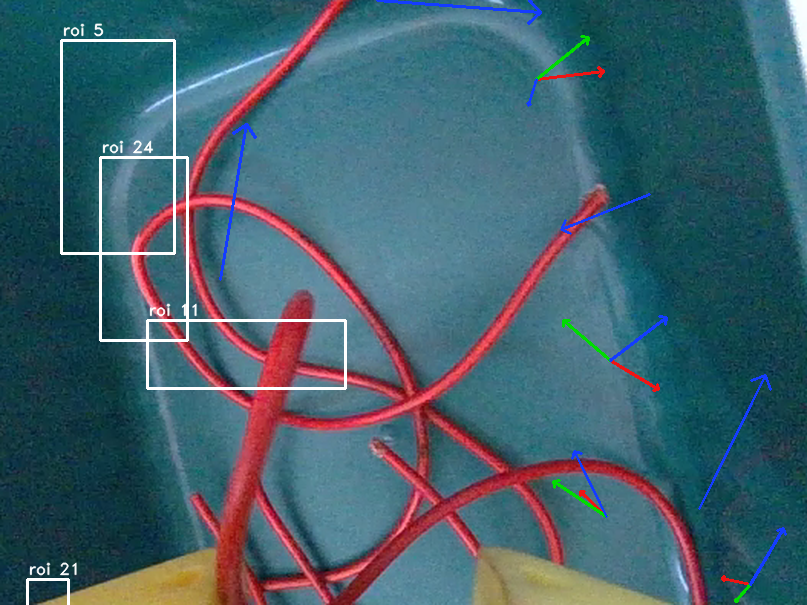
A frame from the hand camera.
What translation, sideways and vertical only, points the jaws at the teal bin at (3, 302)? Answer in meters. left by 0.085 / up by 0.021
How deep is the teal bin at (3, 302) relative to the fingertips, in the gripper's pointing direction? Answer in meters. 0.063
